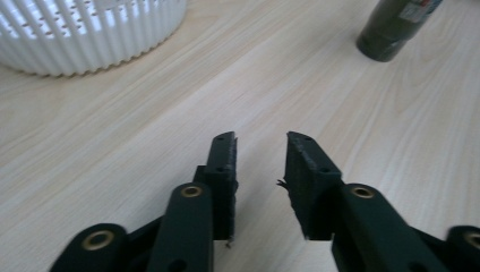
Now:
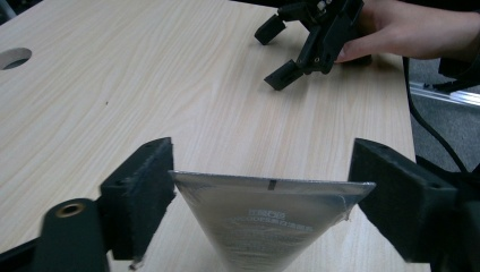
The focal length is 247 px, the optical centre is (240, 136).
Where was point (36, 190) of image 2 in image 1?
out of view
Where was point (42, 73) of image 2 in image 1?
out of view
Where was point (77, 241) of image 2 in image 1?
on the gripper
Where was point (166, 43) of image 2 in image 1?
out of view
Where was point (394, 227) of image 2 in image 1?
on the gripper
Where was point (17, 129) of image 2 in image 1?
out of view
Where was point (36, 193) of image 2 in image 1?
out of view
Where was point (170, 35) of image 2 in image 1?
out of view
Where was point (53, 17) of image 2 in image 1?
out of view
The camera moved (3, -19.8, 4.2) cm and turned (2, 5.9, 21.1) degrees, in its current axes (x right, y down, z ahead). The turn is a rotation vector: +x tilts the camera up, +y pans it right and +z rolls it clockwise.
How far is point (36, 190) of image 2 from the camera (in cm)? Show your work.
Same point in image 1: out of view, so can't triangulate
Depth ~ 22.2 cm
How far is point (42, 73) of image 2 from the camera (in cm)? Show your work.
Same point in image 1: out of view, so can't triangulate
Depth ~ 31.9 cm
